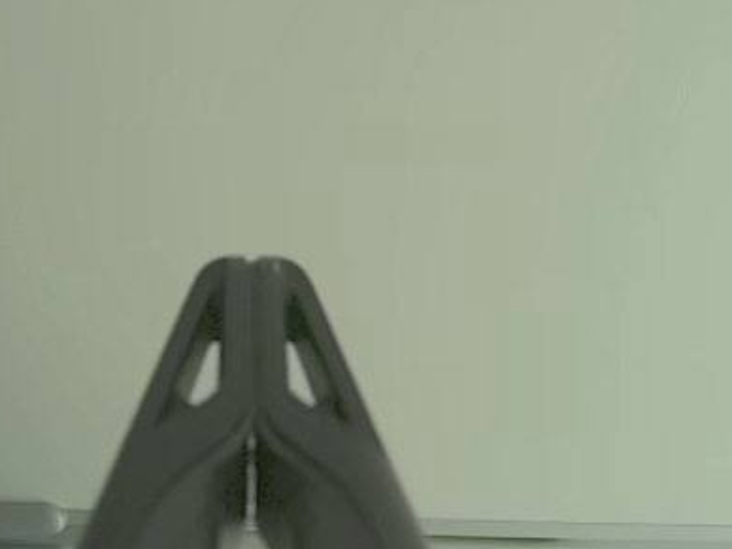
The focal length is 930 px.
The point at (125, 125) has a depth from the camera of 62.1 centimetres.
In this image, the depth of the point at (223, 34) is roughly 58.5 centimetres.
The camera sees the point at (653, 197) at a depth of 65.8 centimetres.
